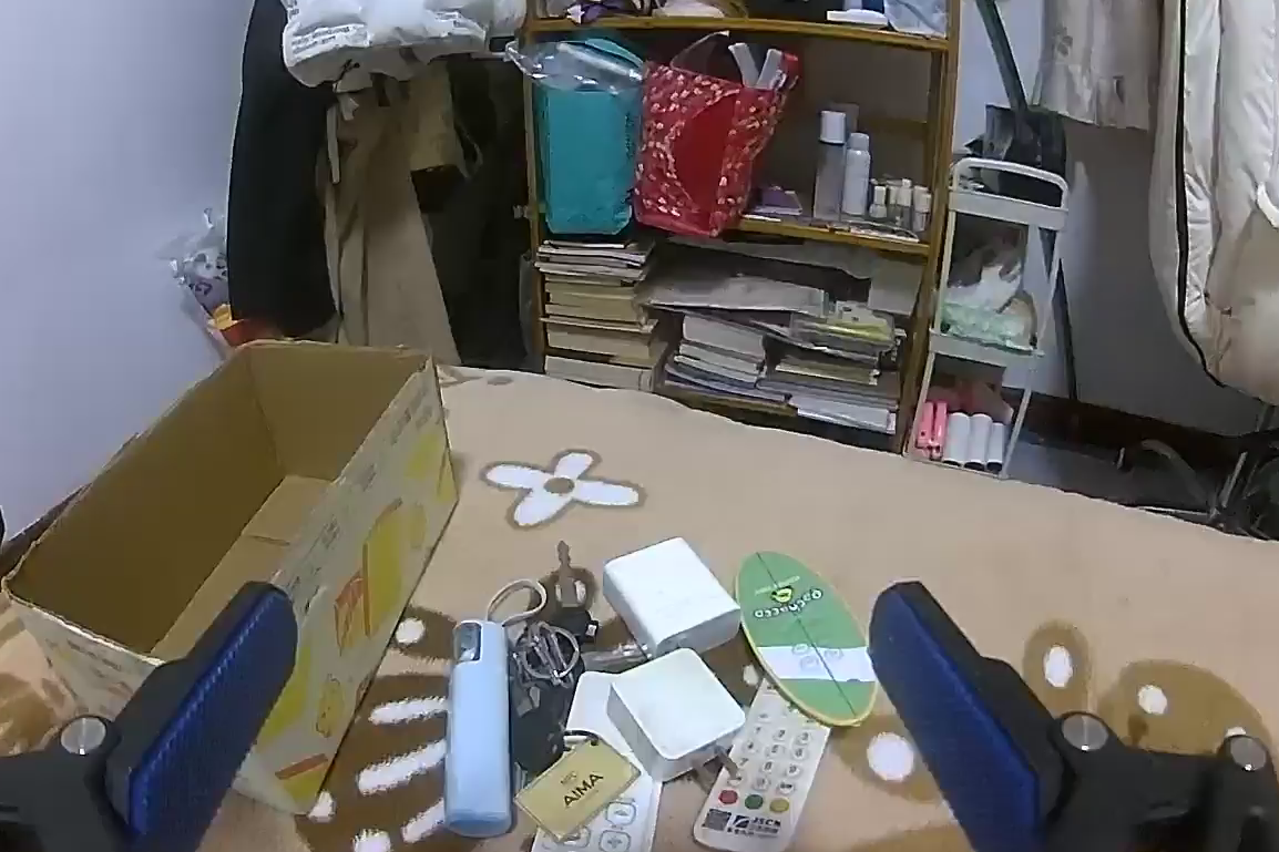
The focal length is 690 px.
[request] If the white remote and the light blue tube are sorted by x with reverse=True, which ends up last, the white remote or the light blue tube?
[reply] the light blue tube
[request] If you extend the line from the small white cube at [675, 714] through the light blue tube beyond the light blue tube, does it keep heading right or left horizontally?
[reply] left
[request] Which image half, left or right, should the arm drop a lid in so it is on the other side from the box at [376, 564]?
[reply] right
